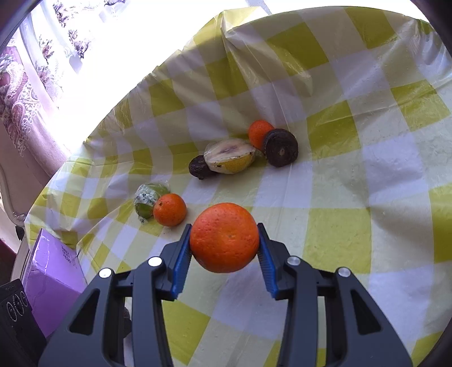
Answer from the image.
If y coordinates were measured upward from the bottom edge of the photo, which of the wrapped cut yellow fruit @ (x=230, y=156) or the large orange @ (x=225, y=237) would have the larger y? the wrapped cut yellow fruit
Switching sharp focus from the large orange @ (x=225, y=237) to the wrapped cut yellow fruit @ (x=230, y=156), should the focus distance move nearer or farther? farther
